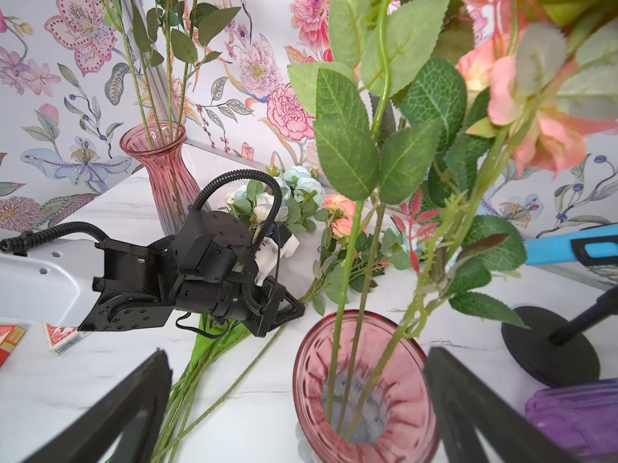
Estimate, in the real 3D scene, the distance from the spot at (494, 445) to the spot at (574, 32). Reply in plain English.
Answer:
distance from the spot at (494, 445) to the spot at (574, 32) is roughly 14.3 centimeters
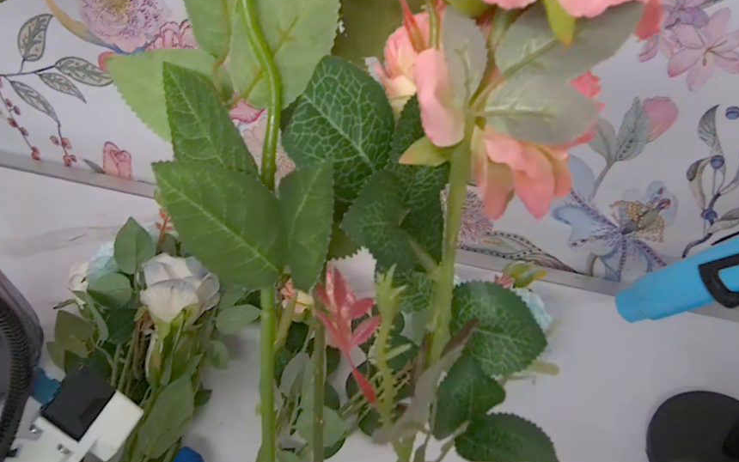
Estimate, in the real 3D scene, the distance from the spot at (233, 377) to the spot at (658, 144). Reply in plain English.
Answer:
distance from the spot at (233, 377) to the spot at (658, 144) is roughly 43.9 centimeters
